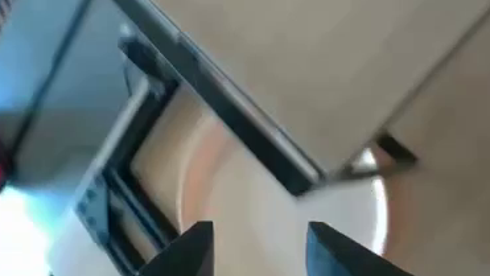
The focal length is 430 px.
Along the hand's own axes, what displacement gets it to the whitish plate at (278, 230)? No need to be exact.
You'd move 0.03 meters right, 0.12 meters down and 0.23 meters forward.
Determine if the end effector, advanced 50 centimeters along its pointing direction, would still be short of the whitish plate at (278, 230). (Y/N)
N
